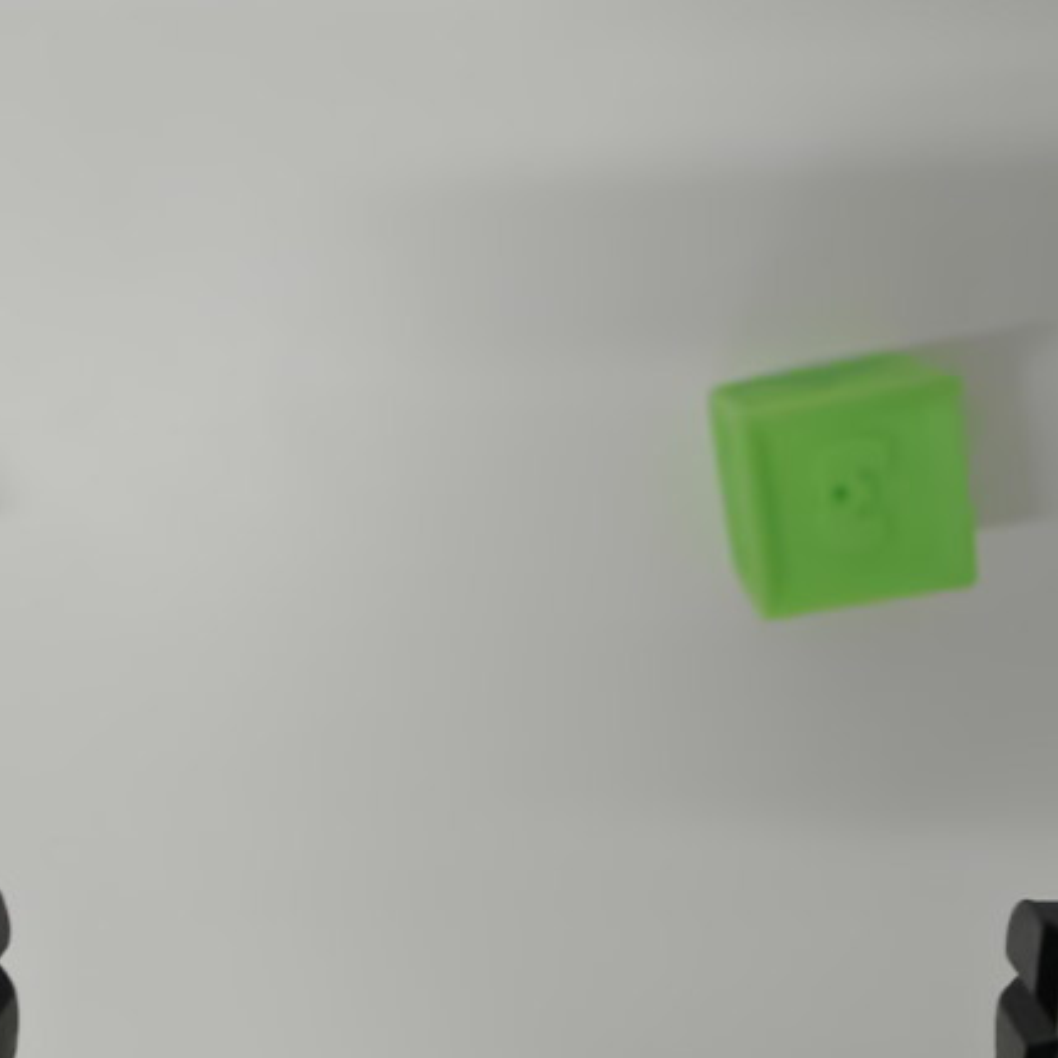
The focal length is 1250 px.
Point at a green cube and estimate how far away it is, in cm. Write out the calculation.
Location: (841, 458)
Edges: (829, 367), (868, 601)
Apparent size = √((868 - 829)² + (601 - 367)²) = 237 px
True size ≈ 6.5 cm
Depth = focal length × true size / apparent size = 1250 × 6.5 / 237 = 34.3 cm
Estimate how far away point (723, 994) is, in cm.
40.7
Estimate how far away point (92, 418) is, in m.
0.363
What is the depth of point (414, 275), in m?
0.351
